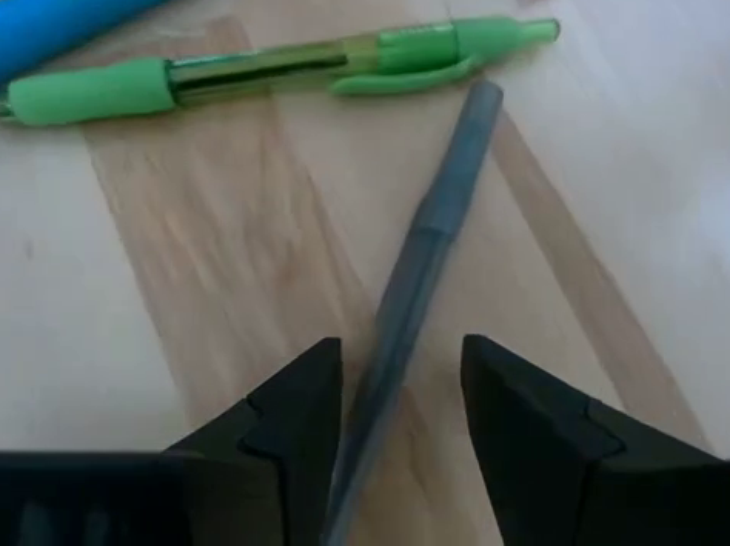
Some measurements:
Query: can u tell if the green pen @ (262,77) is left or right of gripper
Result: left
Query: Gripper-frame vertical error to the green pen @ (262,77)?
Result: up 2.3 in
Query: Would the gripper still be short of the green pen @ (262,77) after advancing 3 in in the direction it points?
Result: nope
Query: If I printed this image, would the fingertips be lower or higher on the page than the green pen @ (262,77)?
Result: lower
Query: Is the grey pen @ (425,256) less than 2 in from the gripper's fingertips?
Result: yep
